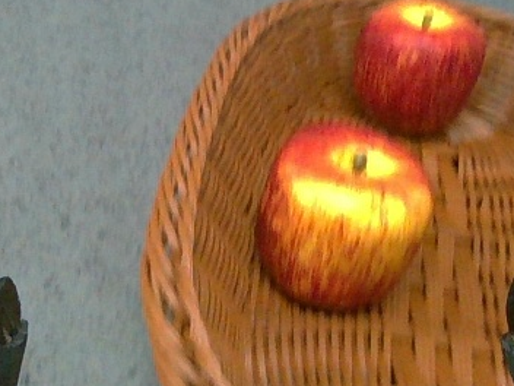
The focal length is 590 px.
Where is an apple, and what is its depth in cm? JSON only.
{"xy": [345, 205], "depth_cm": 21.4}
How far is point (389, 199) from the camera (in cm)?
21.6
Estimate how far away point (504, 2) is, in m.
0.553
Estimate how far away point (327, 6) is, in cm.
35.3
